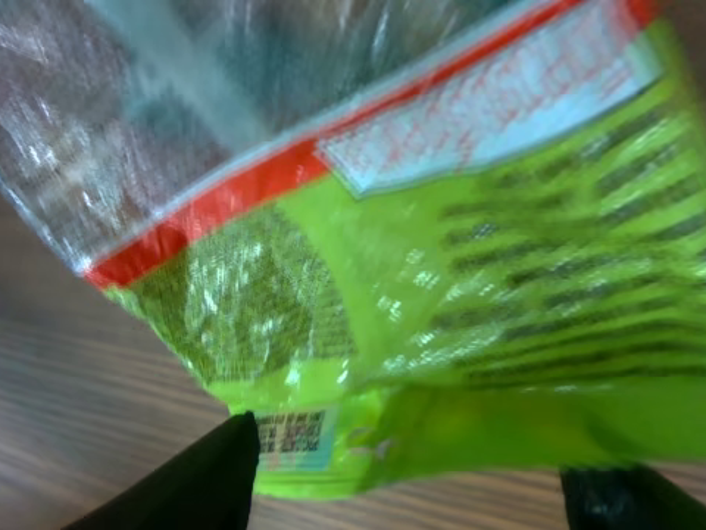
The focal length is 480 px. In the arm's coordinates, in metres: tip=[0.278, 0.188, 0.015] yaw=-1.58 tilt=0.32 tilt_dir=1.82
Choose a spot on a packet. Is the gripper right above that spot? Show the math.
Packet: pixel (391, 193)
Spot straight below the gripper: (430, 383)
Gap right in the image ≈ -0.008 m
Gap up in the image ≈ 0.045 m
Image right, in the arm's axes = (cos(yaw), sin(yaw)) = (cos(-1.58), sin(-1.58)) = (-0.009, -1.000)
Image up, in the arm's axes = (-sin(yaw), cos(yaw)) = (1.000, -0.009)
Move = gap right × image right + gap up × image up = -0.008 × (-0.009, -1.000) + 0.045 × (1.000, -0.009) = (0.045, 0.008) m
Target = tip + move = (0.278, 0.188) + (0.045, 0.008) = (0.323, 0.196) m
Distance to move = √(0.045² + 0.008²) = 0.046 m
Lined up (within 0.02 m)? 0.046 ≥ 0.02, so no
